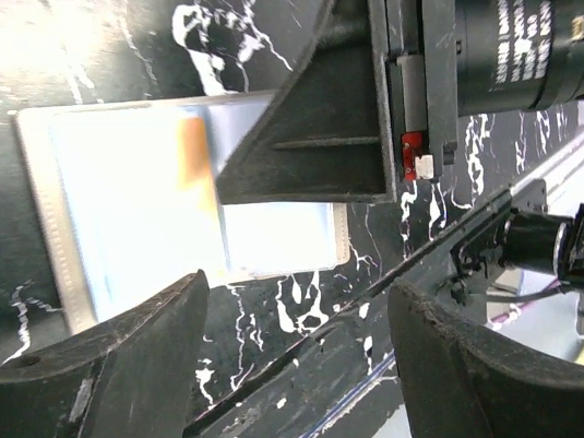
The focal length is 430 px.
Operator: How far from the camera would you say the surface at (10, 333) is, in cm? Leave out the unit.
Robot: 18.5
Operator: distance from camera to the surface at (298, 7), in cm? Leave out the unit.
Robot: 26.1
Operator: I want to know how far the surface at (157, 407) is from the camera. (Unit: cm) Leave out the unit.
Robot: 10.0
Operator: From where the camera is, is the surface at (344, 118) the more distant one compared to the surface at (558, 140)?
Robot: Nope
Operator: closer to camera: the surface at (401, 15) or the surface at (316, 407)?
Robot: surface at (401, 15)
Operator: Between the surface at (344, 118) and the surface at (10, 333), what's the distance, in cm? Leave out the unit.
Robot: 16.9
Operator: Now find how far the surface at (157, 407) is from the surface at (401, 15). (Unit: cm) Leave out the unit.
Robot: 13.3
